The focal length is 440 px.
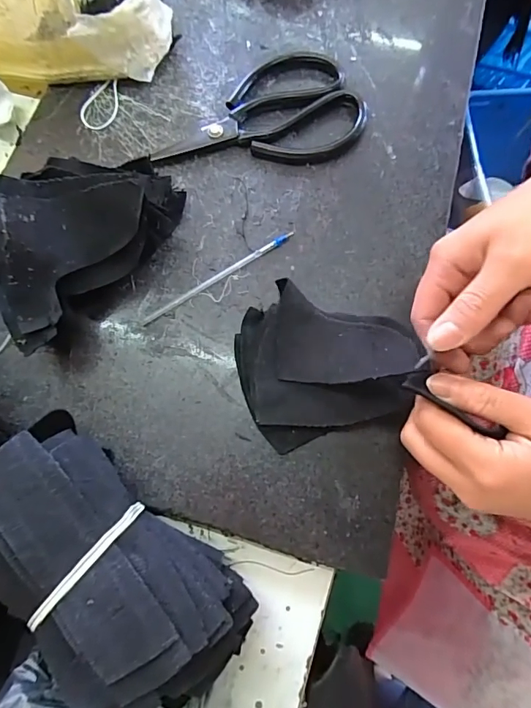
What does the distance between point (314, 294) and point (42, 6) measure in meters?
0.306

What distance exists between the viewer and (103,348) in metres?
0.302

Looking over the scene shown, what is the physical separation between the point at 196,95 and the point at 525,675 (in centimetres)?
54.8

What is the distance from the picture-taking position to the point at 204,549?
26.5 centimetres

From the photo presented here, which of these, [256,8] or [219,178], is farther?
[256,8]

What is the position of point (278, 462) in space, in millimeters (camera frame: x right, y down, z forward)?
(8, 68, 286)

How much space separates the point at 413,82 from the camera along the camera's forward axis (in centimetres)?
35.8

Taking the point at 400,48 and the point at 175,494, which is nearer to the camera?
the point at 175,494

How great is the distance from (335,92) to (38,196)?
9.46 inches

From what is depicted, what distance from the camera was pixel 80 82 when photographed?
0.353m

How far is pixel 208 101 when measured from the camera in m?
0.354

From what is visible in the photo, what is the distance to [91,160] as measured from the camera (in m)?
0.342

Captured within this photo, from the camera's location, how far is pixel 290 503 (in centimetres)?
28.0

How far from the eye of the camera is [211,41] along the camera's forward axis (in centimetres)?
36.8

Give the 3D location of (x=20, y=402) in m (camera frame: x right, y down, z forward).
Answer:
(-0.163, 0.032, 0.293)

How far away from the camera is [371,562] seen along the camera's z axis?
0.273 m

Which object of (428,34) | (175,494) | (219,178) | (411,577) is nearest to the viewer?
(175,494)

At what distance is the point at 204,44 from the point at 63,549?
395mm

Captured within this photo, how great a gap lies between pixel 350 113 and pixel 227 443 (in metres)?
0.277

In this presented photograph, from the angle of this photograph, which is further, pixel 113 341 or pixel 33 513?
pixel 113 341

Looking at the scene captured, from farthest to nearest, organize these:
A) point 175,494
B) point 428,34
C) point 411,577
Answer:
point 411,577, point 428,34, point 175,494

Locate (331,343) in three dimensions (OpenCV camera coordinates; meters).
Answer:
(0.042, -0.007, 0.282)

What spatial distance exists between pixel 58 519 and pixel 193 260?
0.608 feet
